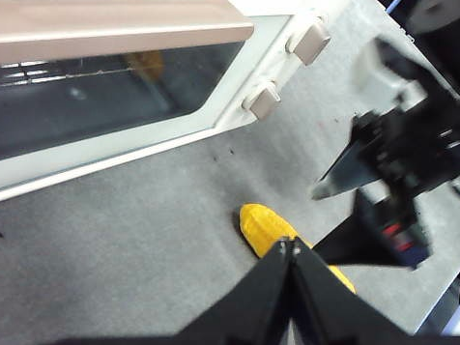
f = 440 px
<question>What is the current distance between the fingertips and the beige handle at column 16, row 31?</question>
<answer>approx 0.120 meters</answer>
